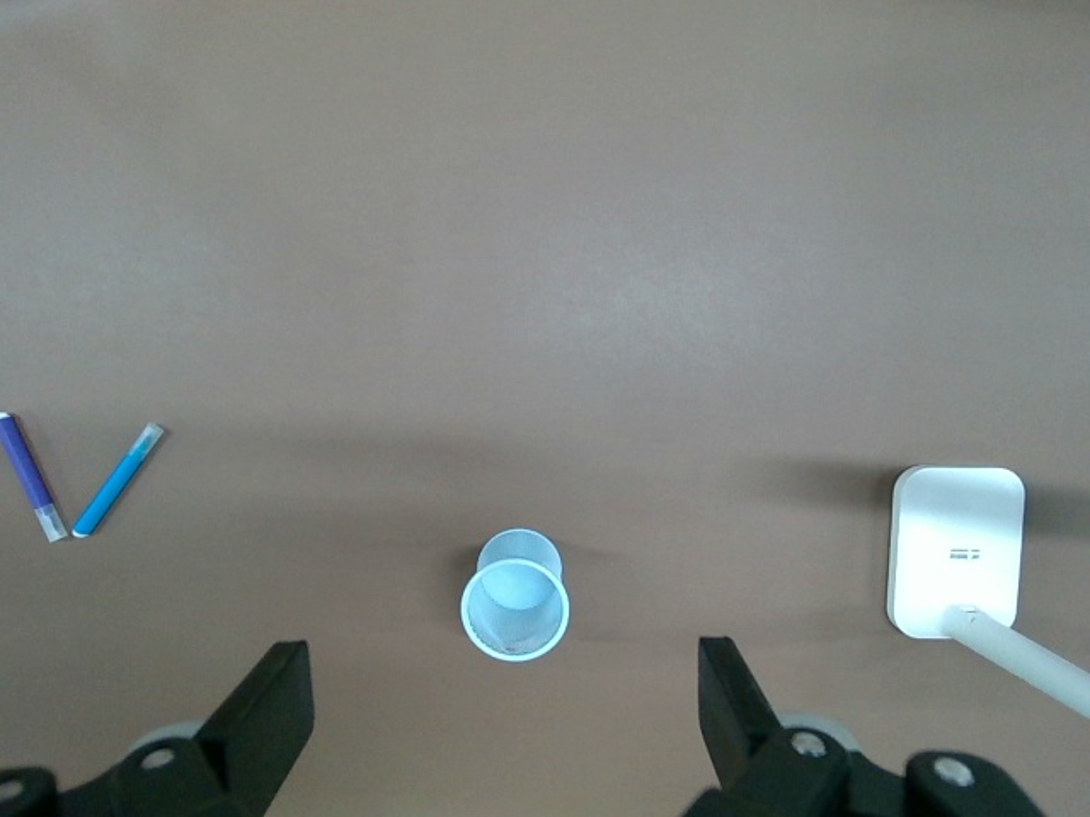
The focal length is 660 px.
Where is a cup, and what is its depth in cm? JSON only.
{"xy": [516, 608], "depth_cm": 63.1}
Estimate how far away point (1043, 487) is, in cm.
63.4
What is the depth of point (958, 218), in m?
0.61
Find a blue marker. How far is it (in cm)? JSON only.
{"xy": [130, 463], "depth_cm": 62.5}
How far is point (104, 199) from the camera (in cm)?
61.2
